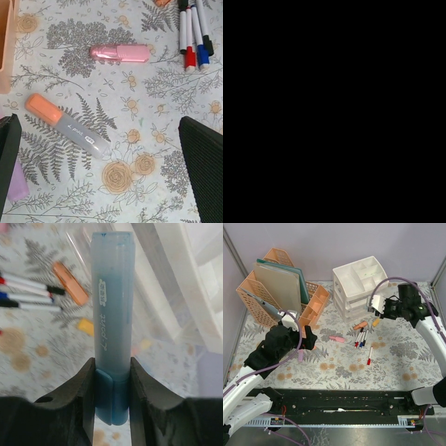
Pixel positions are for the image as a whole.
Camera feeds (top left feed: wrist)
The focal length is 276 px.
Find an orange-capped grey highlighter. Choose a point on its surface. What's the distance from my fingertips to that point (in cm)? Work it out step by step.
Where the fingertips would meet: at (98, 119), depth ≈ 14.9 cm
Orange-capped grey highlighter: at (66, 125), depth ≈ 34.0 cm
Ahead = object depth - fingertip depth = 34.0 - 14.9 = 19.1 cm
Right of the fingertips ≈ -4.2 cm
Down from the fingertips ≈ 3.2 cm
Straight-line distance = √(ahead² + right² + down²) = √(19.1² + (-4.2)² + 3.2²) = 19.8 cm
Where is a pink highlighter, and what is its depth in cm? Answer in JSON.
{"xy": [121, 53], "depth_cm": 38.6}
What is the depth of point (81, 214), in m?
0.329
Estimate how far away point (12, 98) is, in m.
0.348
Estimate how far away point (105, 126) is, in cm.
36.6
